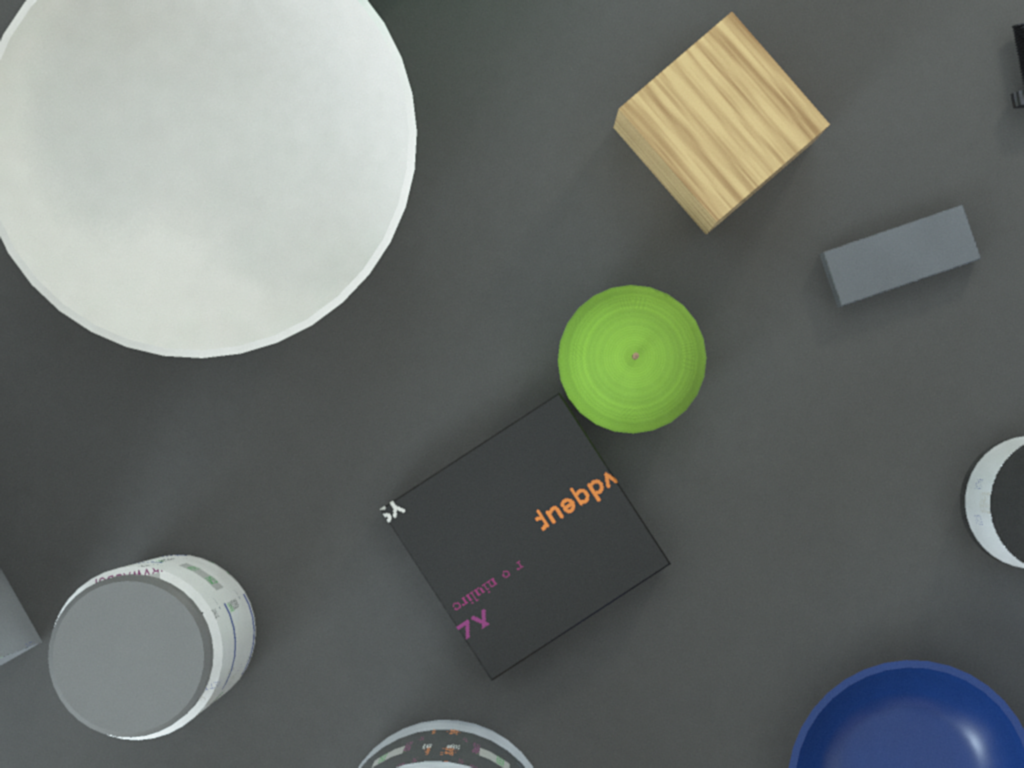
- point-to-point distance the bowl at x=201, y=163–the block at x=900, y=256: 296 millimeters.
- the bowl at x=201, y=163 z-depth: 1124 millimeters.
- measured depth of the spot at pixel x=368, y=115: 1103 millimeters.
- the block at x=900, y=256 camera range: 1112 millimeters.
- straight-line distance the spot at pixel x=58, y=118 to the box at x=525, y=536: 260 millimeters.
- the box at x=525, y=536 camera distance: 1096 millimeters.
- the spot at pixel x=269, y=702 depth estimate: 1122 millimeters.
